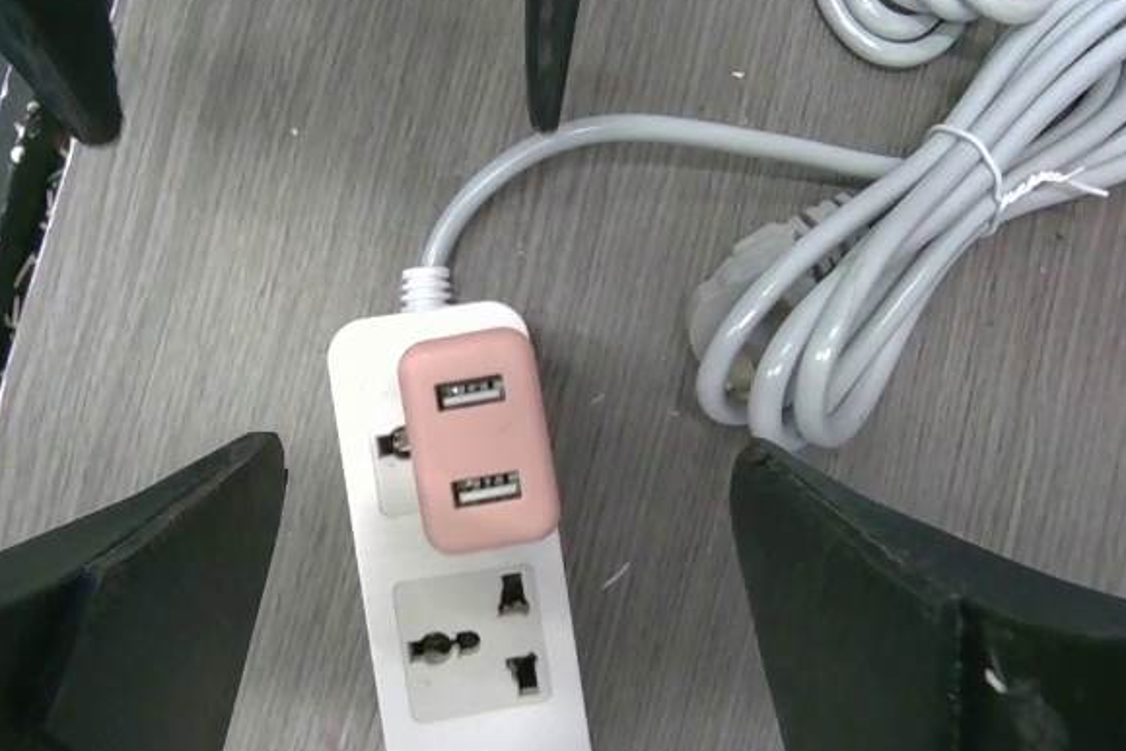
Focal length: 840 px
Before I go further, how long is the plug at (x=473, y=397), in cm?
About 3.9 cm.
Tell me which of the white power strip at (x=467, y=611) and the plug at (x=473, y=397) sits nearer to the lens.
The plug.
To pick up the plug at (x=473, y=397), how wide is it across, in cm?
About 2.5 cm.
